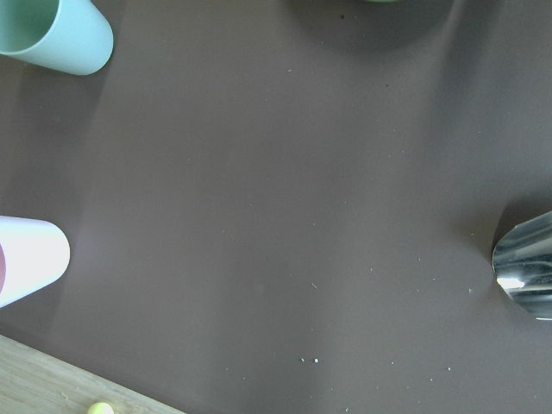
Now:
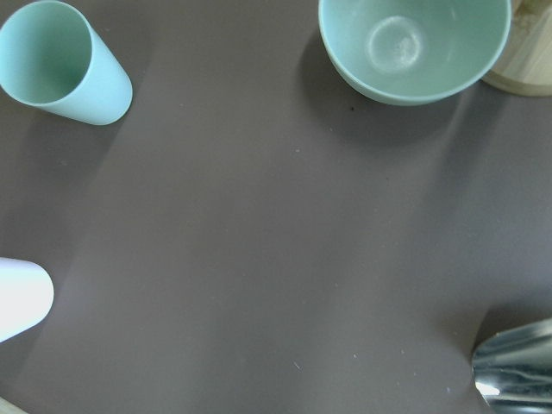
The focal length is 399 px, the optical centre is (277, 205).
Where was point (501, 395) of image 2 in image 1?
[525, 287]
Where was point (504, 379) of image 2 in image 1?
[526, 271]
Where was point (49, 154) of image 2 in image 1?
[42, 112]
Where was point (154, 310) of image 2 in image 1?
[169, 251]
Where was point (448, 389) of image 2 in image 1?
[470, 290]
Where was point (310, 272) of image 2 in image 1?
[317, 194]
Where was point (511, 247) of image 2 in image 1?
[524, 139]
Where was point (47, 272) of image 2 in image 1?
[60, 229]
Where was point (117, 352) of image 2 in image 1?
[140, 295]
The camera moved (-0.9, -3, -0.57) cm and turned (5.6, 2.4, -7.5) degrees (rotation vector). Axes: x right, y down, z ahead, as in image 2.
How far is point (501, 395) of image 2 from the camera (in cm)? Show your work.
In image 1: (525, 287)
Lens distortion: small
With the camera's turn undone = (525, 287) rotated by (-5.6, -2.4, 7.5) degrees = (494, 357)
Shift in y = 357 − 395 = -38 px
Pixels from centre = 357 − 205 = 152 px
Depth = (focal length × move down − pixels from centre × move ahead) ÷ shift = (399 × (-3) − 152 × (-0.57)) ÷ (-38) = (-1197 − (-86.64)) ÷ (-38) = -1110.36 ÷ (-38) = 29.2 cm
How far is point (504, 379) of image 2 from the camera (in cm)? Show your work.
In image 1: (526, 271)
Lens distortion: small
With the camera's turn undone = (526, 271) rotated by (-5.6, -2.4, 7.5) degrees = (496, 341)
Shift in y = 341 − 379 = -38 px
Pixels from centre = 341 − 205 = 136 px
Depth = (focal length × move down − pixels from centre × move ahead) ÷ shift = (399 × (-3) − 136 × (-0.57)) ÷ (-38) = (-1197 − (-77.52)) ÷ (-38) = -1119.48 ÷ (-38) = 29.5 cm
